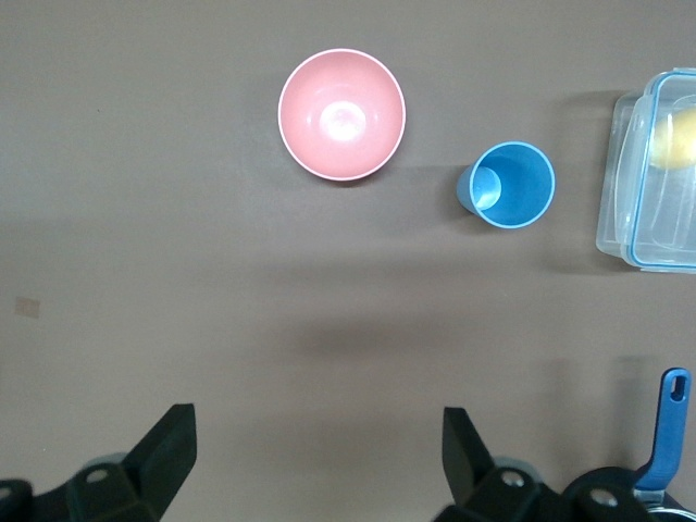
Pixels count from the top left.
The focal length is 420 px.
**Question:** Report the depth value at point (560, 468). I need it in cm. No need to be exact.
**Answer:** about 56 centimeters

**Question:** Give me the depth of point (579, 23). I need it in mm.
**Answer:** about 481 millimeters

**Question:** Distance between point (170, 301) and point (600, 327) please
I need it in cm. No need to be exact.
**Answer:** about 55 centimeters

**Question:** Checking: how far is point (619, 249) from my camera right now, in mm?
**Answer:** about 478 millimeters

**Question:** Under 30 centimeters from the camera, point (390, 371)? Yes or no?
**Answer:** no

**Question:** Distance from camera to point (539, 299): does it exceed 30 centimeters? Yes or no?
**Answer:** yes

